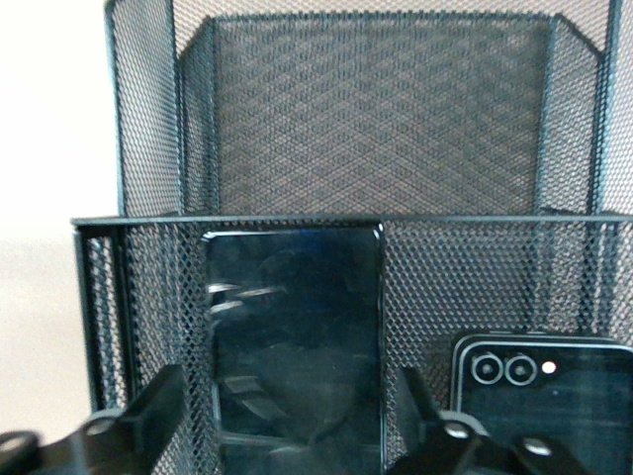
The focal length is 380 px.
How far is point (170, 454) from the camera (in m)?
0.208
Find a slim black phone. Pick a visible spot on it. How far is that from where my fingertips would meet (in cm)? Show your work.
Where the fingertips would meet: pixel (293, 378), depth ≈ 16.4 cm
Slim black phone: pixel (296, 341), depth ≈ 15.9 cm
Forward = object depth - fingertip depth = 15.9 - 16.4 = -0.5 cm
Right of the fingertips ≈ 0.1 cm
Down from the fingertips ≈ -1.7 cm
Distance = √(forward² + right² + down²) = √((-0.5)² + 0.1² + (-1.7)²) = 1.8 cm
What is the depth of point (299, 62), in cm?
27.2
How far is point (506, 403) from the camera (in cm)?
15.3
